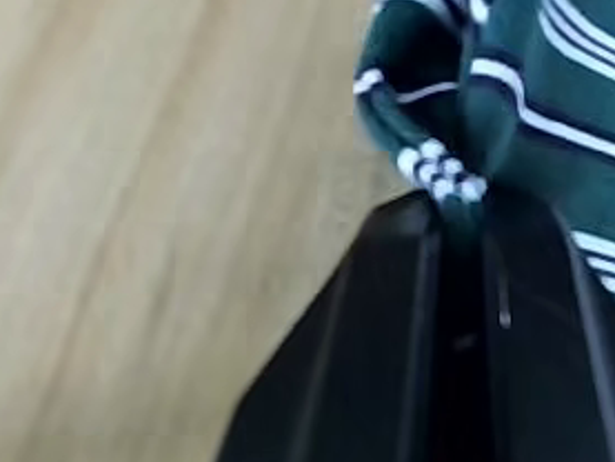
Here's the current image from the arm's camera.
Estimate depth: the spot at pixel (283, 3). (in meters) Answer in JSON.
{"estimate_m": 0.118}
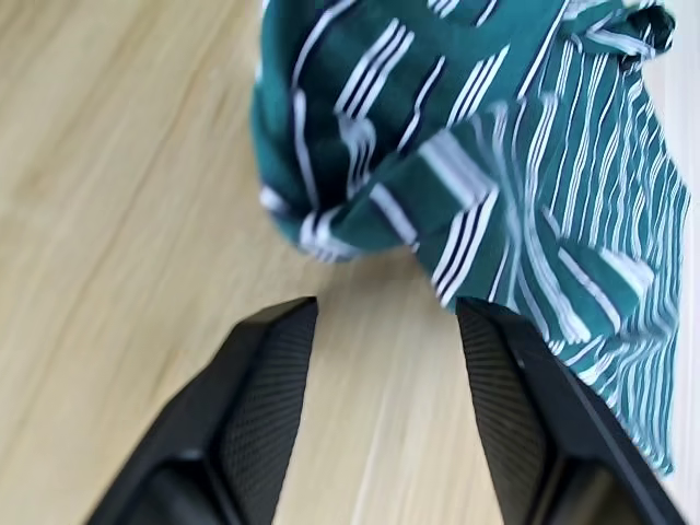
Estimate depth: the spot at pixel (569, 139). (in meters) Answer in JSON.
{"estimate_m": 0.187}
